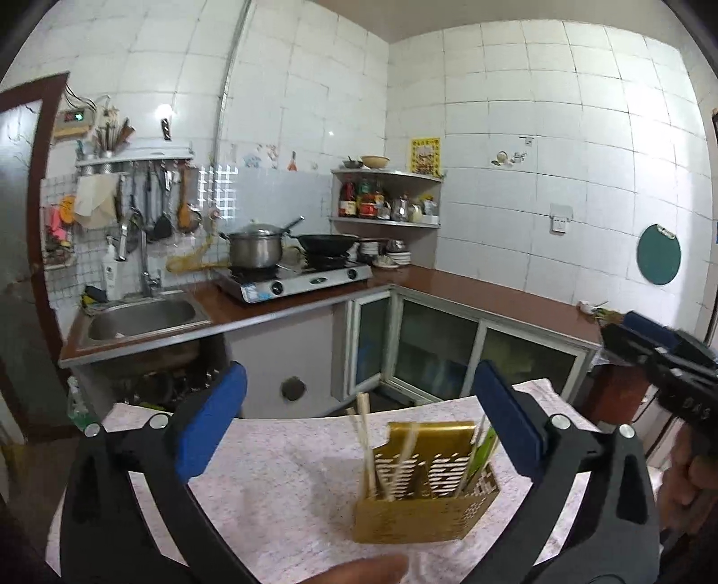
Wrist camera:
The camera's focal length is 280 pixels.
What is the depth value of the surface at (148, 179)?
88 centimeters.
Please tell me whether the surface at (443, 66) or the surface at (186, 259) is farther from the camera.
The surface at (443, 66).
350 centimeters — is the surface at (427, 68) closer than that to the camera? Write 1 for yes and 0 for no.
1
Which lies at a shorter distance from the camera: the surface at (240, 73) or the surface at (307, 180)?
The surface at (240, 73).
